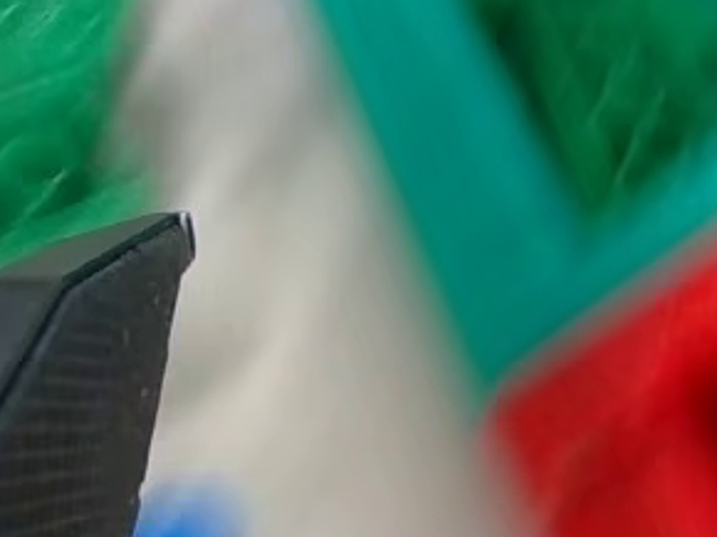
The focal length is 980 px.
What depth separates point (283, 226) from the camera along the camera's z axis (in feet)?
0.70

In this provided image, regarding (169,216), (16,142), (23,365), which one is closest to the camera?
(23,365)

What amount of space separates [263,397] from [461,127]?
0.209 ft

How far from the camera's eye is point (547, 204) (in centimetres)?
15.6

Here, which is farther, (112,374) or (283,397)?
(283,397)

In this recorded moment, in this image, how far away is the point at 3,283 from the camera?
0.255ft

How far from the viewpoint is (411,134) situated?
0.18 meters

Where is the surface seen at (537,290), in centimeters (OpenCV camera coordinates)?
(2.8, 0.3, 15.1)

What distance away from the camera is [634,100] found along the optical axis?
0.20 m

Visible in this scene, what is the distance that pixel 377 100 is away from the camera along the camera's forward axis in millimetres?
191

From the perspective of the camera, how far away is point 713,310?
0.12 m

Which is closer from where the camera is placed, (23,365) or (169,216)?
(23,365)

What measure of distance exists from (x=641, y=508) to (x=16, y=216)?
117 millimetres

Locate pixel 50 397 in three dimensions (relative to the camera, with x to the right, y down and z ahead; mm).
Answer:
(-21, 9, 72)

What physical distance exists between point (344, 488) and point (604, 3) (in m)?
0.12

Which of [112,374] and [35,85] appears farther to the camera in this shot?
[35,85]

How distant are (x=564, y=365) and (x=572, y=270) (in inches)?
0.55

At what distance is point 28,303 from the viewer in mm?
75

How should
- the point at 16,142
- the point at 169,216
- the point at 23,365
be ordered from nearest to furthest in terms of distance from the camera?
the point at 23,365, the point at 169,216, the point at 16,142

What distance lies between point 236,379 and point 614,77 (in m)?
0.10

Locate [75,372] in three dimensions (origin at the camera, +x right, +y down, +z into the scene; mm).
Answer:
(-21, 7, 76)

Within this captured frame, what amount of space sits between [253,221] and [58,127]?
46mm

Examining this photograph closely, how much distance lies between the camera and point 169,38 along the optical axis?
9.52 inches
